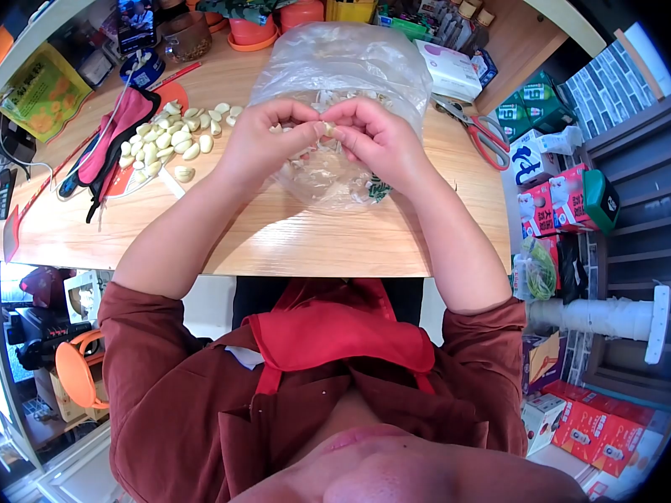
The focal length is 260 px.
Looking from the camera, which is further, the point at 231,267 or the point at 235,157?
the point at 231,267

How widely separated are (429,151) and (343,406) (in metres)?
0.345

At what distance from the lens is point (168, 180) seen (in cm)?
29.2

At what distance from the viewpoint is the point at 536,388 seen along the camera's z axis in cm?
88.9

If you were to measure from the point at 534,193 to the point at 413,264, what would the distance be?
127.3 cm

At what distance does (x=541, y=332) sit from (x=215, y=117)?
5.422ft

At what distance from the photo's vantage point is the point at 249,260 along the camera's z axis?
0.298 m

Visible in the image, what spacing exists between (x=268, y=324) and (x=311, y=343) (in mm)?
61

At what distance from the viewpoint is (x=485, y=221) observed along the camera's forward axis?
1.103 feet

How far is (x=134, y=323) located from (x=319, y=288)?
401 mm

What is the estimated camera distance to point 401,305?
0.567 meters

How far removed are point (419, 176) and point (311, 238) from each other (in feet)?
0.477

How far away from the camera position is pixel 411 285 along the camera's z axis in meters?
0.571

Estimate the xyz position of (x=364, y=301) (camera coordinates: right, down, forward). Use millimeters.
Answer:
(60, 103, 527)

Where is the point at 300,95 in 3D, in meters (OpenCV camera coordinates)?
(-0.046, -0.221, 0.312)

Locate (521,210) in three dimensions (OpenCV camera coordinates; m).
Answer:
(1.064, -0.237, 1.168)

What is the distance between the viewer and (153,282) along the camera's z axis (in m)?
0.221

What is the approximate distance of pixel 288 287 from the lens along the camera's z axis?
0.552m

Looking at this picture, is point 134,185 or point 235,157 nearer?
point 235,157

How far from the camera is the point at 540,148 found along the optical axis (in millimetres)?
940
